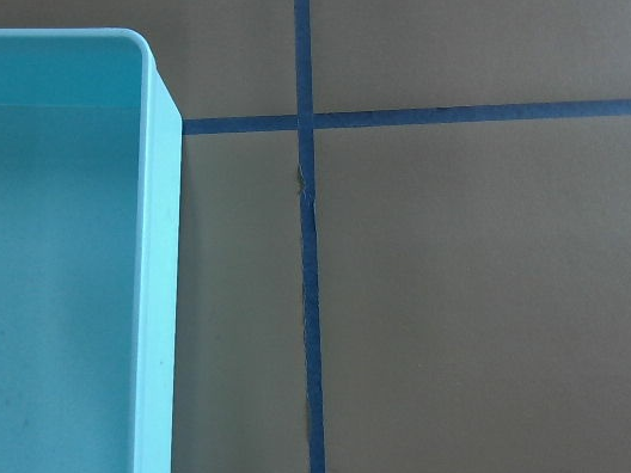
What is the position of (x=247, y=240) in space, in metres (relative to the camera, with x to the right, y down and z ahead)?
(-0.045, 0.003, 0.368)

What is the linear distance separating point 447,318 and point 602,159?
0.146 m

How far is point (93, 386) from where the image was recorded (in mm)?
359

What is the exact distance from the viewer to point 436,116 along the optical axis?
372 mm

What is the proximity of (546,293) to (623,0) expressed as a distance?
7.96 inches

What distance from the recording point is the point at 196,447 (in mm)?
360

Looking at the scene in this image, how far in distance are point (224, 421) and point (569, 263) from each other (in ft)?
0.818

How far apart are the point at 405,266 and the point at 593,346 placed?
0.132 metres

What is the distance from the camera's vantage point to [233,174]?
370 mm

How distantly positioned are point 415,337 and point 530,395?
8.3cm

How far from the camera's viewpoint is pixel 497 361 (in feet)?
1.195

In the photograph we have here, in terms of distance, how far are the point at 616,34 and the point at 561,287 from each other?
0.566ft

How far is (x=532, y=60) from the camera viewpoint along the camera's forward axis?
1.229ft

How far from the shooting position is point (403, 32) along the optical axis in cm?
37.5

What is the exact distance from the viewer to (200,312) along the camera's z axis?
0.365m

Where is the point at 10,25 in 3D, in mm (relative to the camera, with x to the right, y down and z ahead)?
(-210, -145, 374)

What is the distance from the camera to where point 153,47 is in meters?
0.374

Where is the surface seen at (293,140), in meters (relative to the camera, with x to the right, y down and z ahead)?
(-0.015, -0.065, 0.371)
